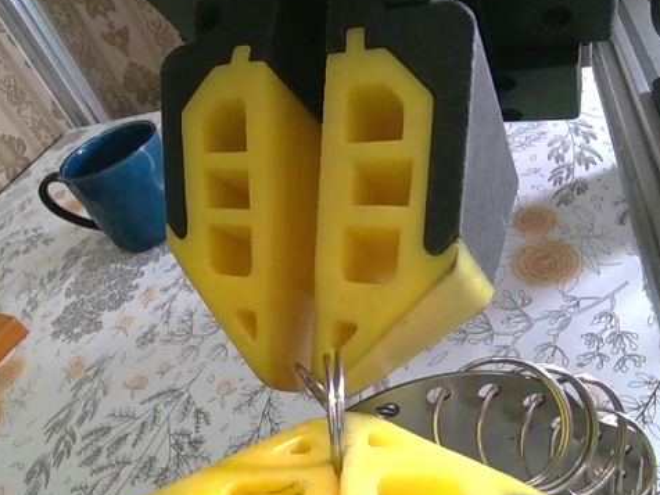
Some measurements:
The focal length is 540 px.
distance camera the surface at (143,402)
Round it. 34 centimetres
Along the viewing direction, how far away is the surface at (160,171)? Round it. 45 centimetres
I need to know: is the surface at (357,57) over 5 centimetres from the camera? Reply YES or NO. YES
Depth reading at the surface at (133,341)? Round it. 39 centimetres
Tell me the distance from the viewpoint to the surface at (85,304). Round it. 44 centimetres
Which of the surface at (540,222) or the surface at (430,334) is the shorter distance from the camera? The surface at (430,334)
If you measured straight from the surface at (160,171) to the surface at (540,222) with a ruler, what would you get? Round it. 30 centimetres
